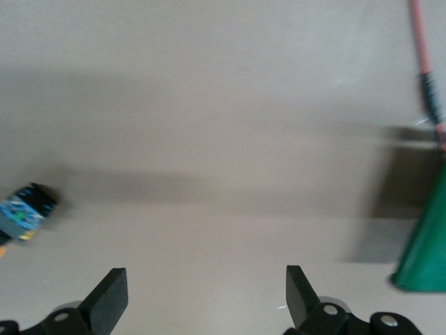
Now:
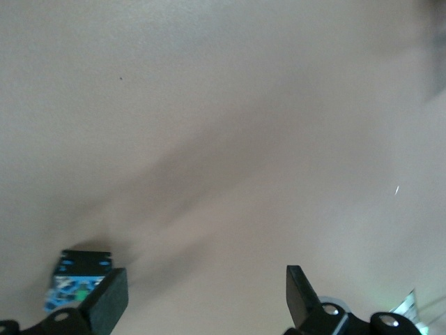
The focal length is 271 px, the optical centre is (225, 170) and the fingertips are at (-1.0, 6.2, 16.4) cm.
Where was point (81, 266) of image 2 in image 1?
[33, 200]
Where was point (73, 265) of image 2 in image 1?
[30, 196]
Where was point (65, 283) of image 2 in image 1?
[17, 203]
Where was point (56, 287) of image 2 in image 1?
[9, 201]
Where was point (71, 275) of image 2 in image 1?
[23, 201]
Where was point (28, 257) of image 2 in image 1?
[10, 173]
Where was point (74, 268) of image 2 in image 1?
[29, 198]
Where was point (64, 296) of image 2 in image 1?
[11, 209]
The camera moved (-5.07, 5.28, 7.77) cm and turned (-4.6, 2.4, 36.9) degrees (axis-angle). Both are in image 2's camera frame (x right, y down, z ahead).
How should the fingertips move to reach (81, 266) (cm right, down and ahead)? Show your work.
Match in image 1: (33, 200)
Lens distortion: small
Corrected for the turn = (33, 200) rotated by (4.6, -2.4, -36.9) degrees = (72, 293)
Parallax in y = 293 - 266 = 27 px
Pixels from centre = 293 - 170 = 123 px
Depth = (focal length · move down - pixels from centre · move ahead) / parallax = (271 · 5.28 - 123 · 7.77) / 27 = (1430.88 - 955.71) / 27 = 475.17 / 27 = 17.6 cm
Right of the camera ≈ -9.5 cm
Down from the camera ≈ 6.3 cm
From the fingertips = (right, down, depth) - fingertips = (-9.5, 6.3, 17.6) - (-1.0, 6.2, 16.4) = (-8.5, 0.1, 1.2) cm
Between the fingers? no
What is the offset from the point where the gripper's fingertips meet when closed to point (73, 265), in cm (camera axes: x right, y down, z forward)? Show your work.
Match in image 1: (30, 196)
Lens distortion: small
Corrected for the turn = (30, 196) rotated by (4.6, -2.4, -36.9) degrees = (67, 292)
Parallax in y = 292 - 265 = 27 px
Pixels from centre = 292 - 170 = 122 px
Depth = (focal length · move down - pixels from centre · move ahead) / parallax = (271 · 5.28 - 122 · 7.77) / 27 = (1430.88 - 947.94) / 27 = 482.94 / 27 = 17.9 cm
Right of the camera = (x - centre x) · depth / focal length = (73 - 225) · 17.9 / 271 = -10.0 cm
Down from the camera = (y - centre y) · depth / focal length = (265 - 170) · 17.9 / 271 = 6.3 cm
From the fingertips = (right, down, depth) - fingertips = (-10.0, 6.3, 17.9) - (-1.0, 6.2, 16.4) = (-9.0, 0.1, 1.5) cm
Between the fingers? no
